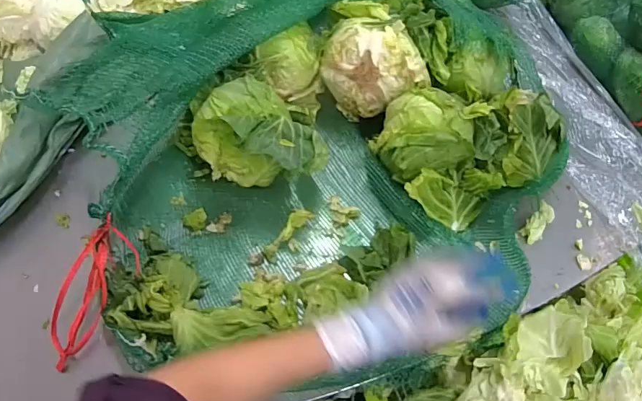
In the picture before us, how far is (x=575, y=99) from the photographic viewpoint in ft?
2.683

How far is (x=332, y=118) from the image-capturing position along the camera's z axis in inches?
28.83

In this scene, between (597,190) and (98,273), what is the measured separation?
80.8cm

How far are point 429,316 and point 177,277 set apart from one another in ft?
1.041

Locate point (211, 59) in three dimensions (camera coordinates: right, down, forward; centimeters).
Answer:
(-15.9, -20.2, 60.5)

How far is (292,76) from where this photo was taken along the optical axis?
0.683 m

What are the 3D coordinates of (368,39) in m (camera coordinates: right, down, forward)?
(0.072, -0.240, 0.630)

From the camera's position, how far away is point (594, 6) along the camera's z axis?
32.13 inches

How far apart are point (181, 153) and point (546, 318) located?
23.52 inches

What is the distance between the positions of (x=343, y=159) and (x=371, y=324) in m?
0.327

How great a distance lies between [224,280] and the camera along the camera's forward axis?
0.571 m

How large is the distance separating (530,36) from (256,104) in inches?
29.60

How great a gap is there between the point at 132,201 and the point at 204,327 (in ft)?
0.816

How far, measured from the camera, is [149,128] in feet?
1.871

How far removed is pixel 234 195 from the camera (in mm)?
624

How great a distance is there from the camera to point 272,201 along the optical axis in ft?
2.080

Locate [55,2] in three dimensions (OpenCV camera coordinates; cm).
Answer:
(-52.9, -37.8, 69.9)

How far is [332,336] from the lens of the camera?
1.307 feet
